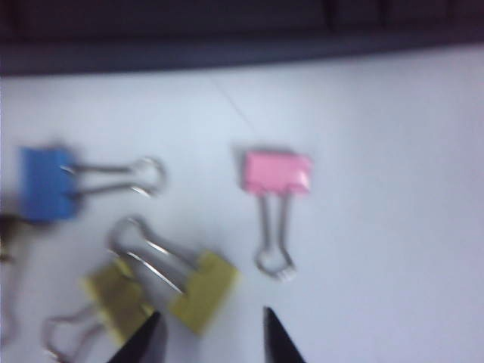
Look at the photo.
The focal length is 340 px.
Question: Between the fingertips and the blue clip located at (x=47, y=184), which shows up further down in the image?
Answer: the fingertips

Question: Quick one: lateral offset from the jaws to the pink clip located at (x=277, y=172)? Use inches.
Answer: 0.8 in right

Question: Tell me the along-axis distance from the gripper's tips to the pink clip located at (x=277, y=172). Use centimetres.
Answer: around 5.6 cm

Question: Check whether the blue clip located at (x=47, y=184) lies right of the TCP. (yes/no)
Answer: no

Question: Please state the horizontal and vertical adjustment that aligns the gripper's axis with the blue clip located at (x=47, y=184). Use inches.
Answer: 2.4 in left and 0.8 in up

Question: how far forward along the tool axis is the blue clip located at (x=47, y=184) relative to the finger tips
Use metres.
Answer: around 0.040 m

